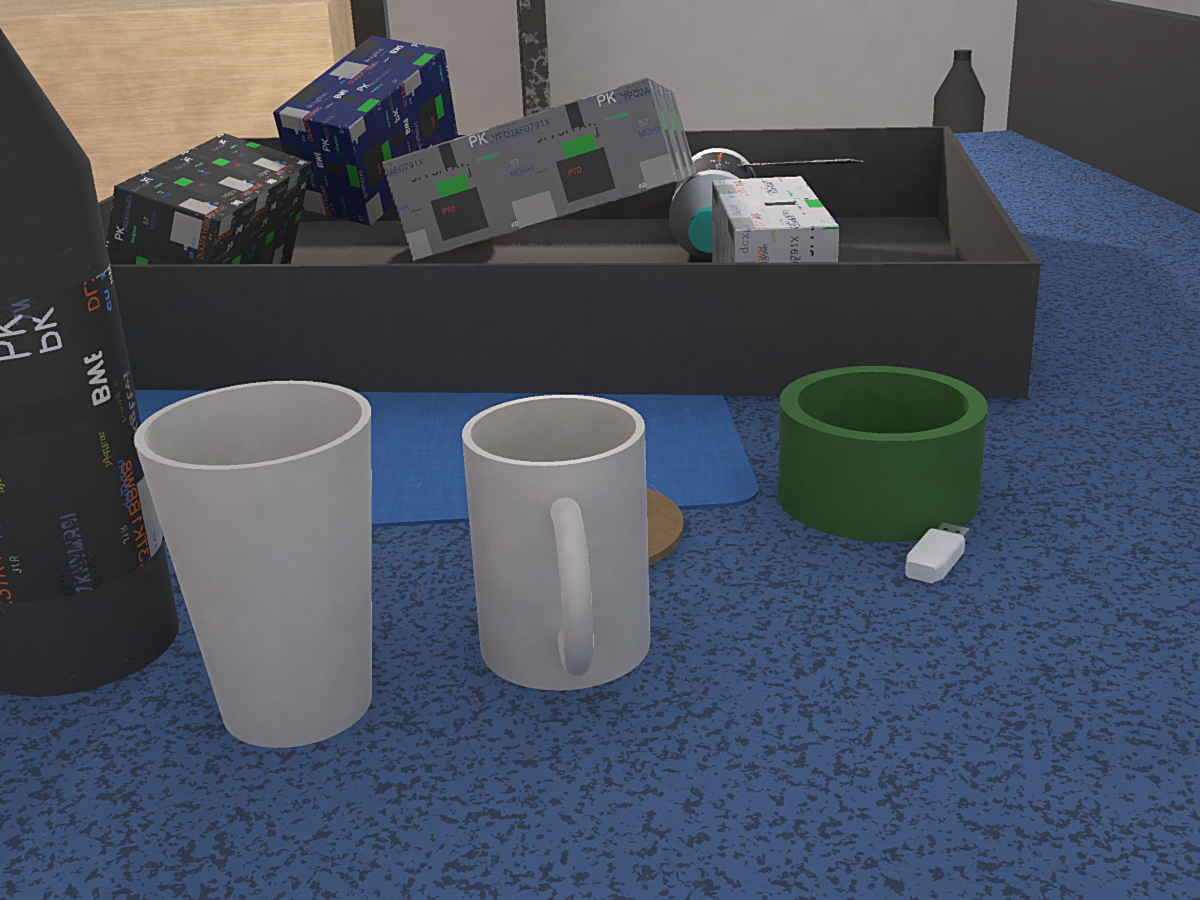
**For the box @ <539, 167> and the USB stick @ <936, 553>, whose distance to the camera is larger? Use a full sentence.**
Comparing how far the box @ <539, 167> and the USB stick @ <936, 553> are from the camera, the farther is the box.

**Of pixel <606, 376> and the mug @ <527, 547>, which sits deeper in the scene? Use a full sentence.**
Given pixel <606, 376> and the mug @ <527, 547>, the farther one from the lens is pixel <606, 376>.

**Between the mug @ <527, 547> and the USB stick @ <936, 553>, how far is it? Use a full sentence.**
The 3D distance between the USB stick @ <936, 553> and the mug @ <527, 547> comes to 0.185m.

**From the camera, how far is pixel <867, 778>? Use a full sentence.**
The z-distance from the camera to pixel <867, 778> is 0.426m.

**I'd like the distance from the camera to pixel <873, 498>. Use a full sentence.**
The estimated depth of pixel <873, 498> from the camera is 0.566m.

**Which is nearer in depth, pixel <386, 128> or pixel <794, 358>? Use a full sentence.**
Of pixel <386, 128> and pixel <794, 358>, the camera is closer to pixel <794, 358>.

